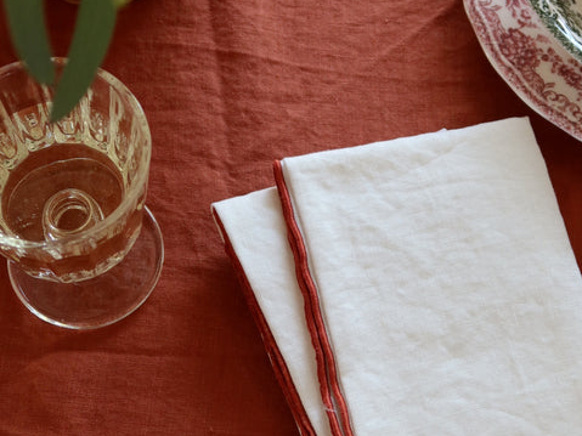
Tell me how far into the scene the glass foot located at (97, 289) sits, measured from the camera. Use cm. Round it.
Roughly 78 centimeters from the viewpoint.
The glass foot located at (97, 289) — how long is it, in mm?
Best guess, 63 millimeters.
